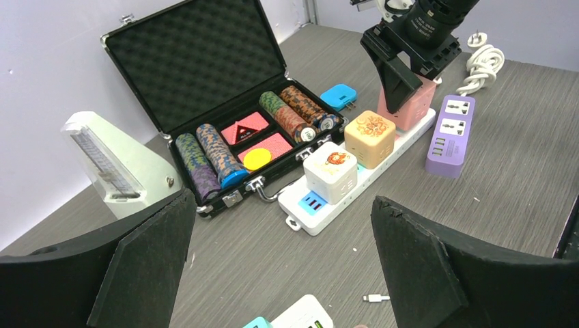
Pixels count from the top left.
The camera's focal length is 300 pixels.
Q: From the camera, how far is the long white power strip at <312, 213>? In centimeters, please.
A: About 42.2 centimeters.
Q: To grasp the white cube at <330, 165>, what opening width is needed? In centimeters, please.
A: About 7.8 centimeters.
